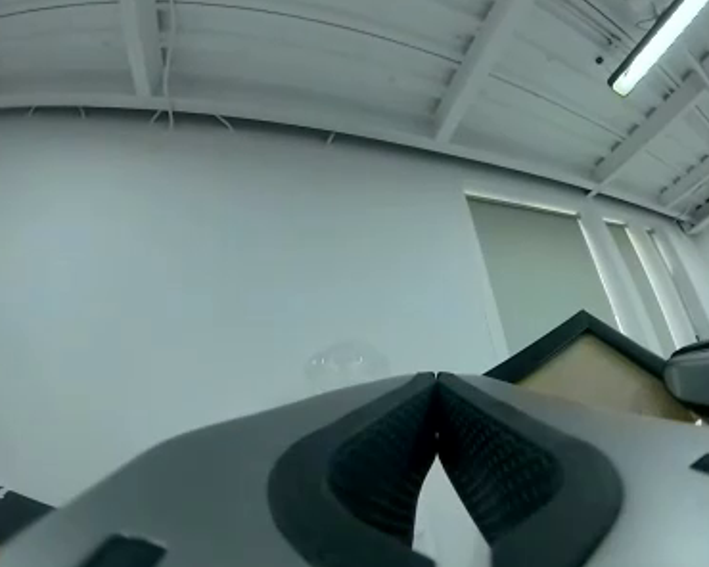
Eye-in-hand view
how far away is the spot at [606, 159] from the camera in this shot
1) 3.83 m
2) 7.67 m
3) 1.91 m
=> 3
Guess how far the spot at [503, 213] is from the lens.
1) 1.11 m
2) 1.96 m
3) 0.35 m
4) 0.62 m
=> 2
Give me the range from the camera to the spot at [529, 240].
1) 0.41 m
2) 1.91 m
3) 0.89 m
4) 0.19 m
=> 2
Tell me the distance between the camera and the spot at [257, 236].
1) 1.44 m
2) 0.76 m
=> 1
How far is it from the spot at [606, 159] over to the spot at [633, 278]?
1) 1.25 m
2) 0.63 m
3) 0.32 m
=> 1
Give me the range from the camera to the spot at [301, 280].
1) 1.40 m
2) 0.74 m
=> 1
